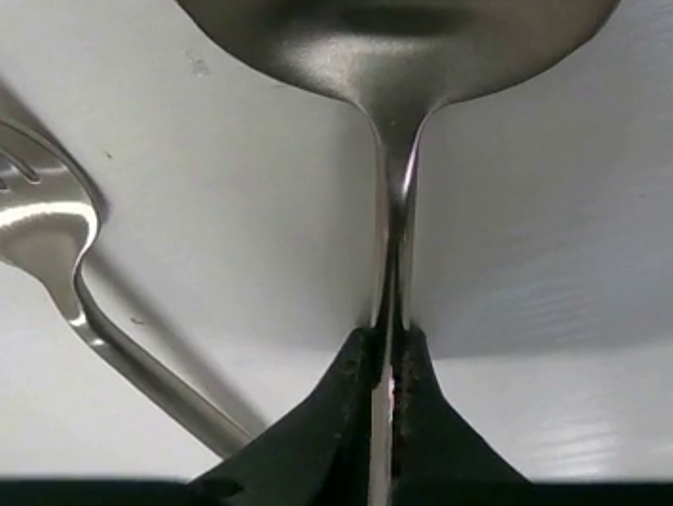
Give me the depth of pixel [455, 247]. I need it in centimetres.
12.3 cm

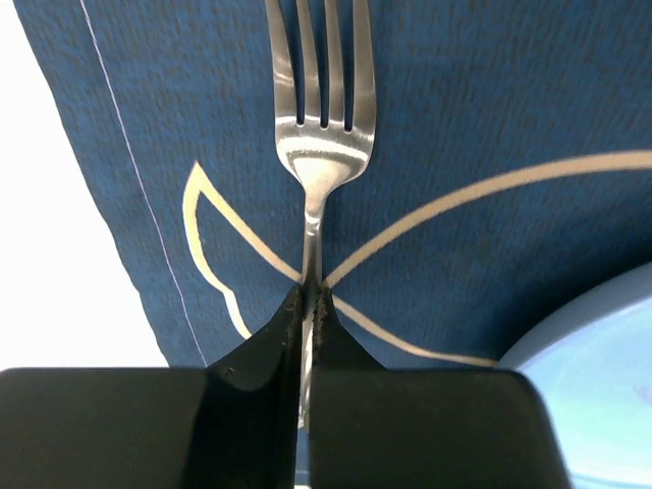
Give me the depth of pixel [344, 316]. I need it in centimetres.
15.7 cm

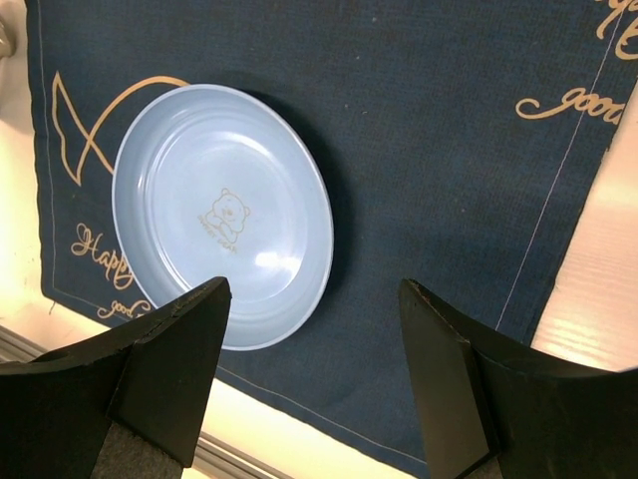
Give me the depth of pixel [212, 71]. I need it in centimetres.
28.6 cm

